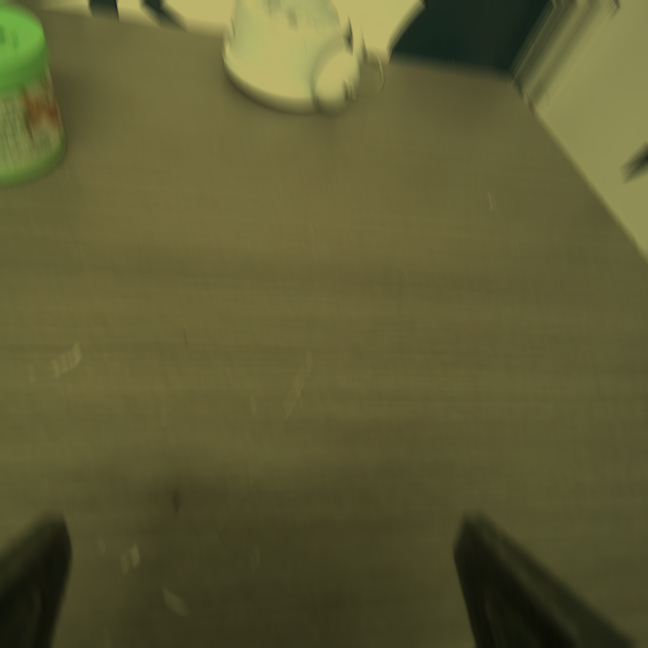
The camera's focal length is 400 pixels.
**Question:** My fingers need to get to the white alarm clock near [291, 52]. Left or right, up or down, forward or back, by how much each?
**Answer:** Travel 0.9 cm to the right, 11.3 cm up and 25.9 cm forward.

